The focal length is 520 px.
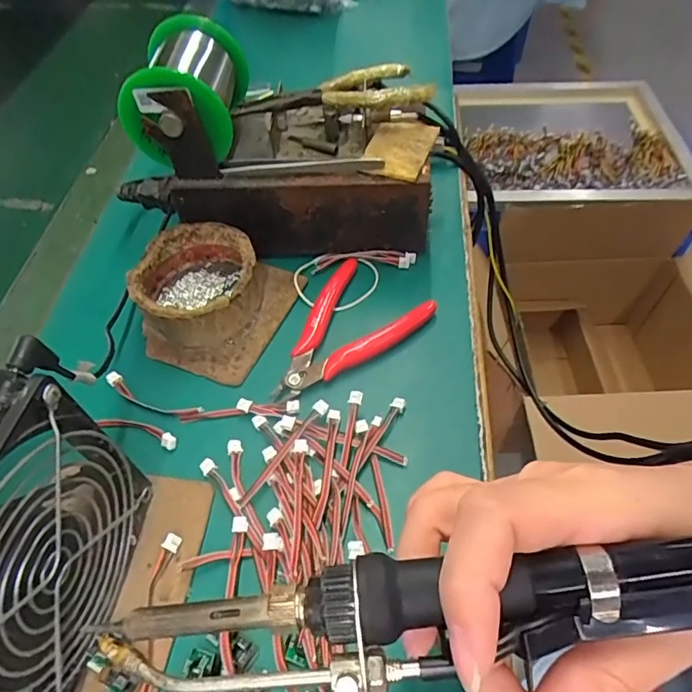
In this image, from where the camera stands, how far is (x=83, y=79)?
0.61 meters

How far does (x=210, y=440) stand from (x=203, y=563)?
0.234 feet

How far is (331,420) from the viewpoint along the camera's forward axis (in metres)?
0.32

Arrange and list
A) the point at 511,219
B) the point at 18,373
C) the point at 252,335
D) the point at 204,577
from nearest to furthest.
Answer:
the point at 18,373 < the point at 204,577 < the point at 252,335 < the point at 511,219

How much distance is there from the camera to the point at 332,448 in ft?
0.98

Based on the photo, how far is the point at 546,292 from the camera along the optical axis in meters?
1.16

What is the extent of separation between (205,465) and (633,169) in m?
1.00

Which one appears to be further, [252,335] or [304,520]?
[252,335]

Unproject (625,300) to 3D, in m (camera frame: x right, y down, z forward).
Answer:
(0.636, -0.103, 1.193)

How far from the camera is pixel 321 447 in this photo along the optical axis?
0.30 m

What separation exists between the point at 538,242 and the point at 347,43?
0.51 m

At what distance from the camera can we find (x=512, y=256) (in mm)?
1068

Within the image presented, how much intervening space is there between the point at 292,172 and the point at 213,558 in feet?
0.79

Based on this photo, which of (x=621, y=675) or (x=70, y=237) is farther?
(x=70, y=237)

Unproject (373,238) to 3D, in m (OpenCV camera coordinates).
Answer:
(0.020, -0.079, 0.383)

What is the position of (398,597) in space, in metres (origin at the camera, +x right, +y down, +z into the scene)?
(0.014, 0.068, 0.143)

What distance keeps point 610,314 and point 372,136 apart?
104.7 centimetres

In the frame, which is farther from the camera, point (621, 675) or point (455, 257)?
point (455, 257)

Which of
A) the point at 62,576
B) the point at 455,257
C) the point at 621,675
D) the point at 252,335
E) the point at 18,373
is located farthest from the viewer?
the point at 455,257

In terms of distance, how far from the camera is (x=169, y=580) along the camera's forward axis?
268 millimetres

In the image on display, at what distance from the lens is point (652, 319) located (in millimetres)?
1130

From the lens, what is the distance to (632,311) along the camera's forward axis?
3.974 ft

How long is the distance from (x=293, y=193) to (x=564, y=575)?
285 millimetres
